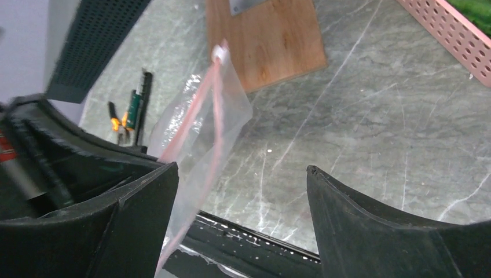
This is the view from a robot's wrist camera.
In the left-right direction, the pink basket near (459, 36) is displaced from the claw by 0.247 m to the right.
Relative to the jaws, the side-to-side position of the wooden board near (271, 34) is 0.044 m to the right.
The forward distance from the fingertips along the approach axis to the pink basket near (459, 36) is 0.195 m.
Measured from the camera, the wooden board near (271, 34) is 0.458 m away.
